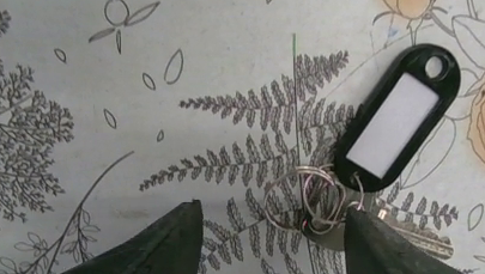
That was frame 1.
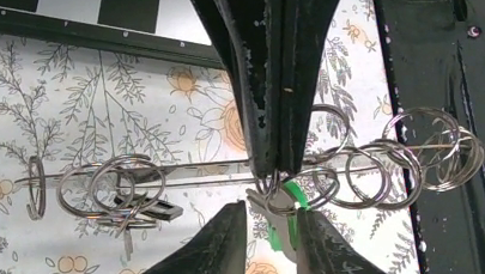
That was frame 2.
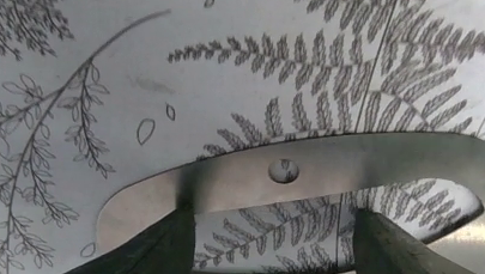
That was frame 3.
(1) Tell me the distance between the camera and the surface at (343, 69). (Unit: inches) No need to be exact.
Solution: Somewhere near 5 inches.
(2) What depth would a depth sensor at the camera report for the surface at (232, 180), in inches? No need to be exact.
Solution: 6 inches.
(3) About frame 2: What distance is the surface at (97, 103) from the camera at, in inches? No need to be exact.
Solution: I'd say 13 inches.
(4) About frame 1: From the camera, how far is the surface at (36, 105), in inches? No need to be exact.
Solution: Approximately 6 inches.
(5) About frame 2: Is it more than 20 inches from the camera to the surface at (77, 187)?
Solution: no
